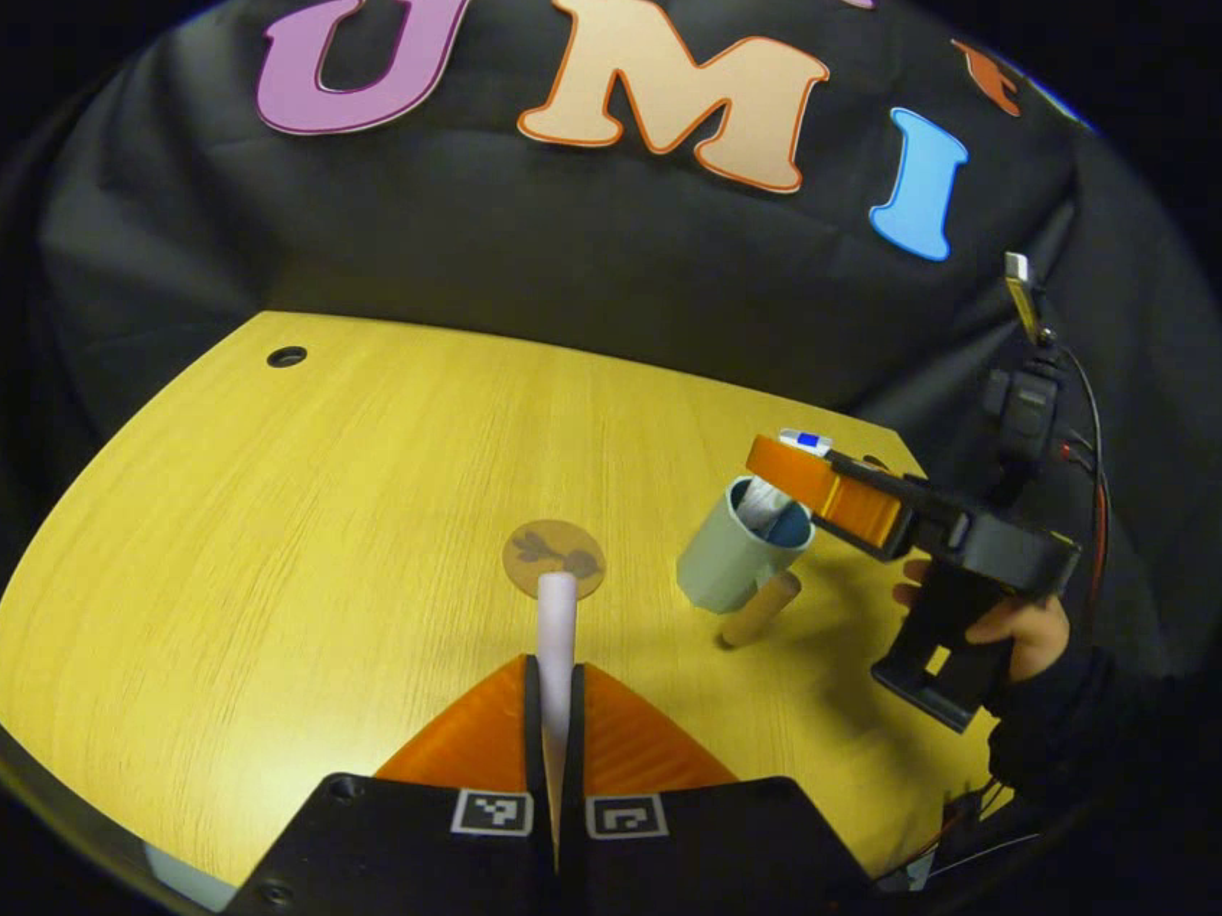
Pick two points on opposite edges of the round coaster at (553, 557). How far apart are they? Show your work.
True size ≈ 8.7 cm
Edges: (501, 556), (603, 559)
Apparent size = √((603 - 501)² + (559 - 556)²) = 102 px
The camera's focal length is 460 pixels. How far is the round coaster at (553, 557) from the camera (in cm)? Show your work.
Distance = focal length · true size / apparent size = 460 · 8.7 / 102 = 39.2 cm
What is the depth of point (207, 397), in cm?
42.5
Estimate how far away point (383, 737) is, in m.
0.238
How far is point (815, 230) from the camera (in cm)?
45.6
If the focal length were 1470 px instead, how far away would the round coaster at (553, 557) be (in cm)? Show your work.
Distance = focal length · true size / apparent size = 1470 · 8.7 / 102 = 125.4 cm
